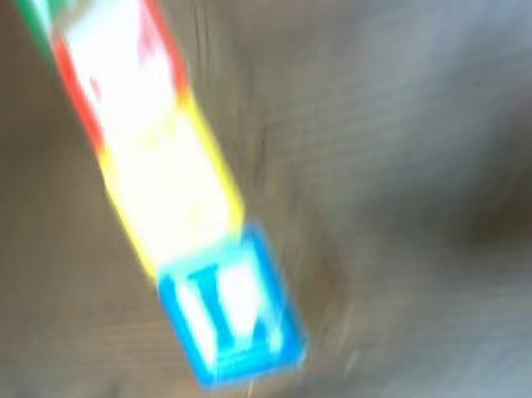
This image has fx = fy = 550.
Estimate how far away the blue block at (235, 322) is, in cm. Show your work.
Actual size: about 3.1 cm
Edges: (205, 252), (259, 375)
Size in pixels = sqrt((259 - 205)^2 + (375 - 252)^2) = 134 px
Depth = focal length * actual size / size in pixels = 550 * 3.1 / 134 = 12.7 cm
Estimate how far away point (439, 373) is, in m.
0.133
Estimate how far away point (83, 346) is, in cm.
18.9
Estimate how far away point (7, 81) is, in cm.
17.5
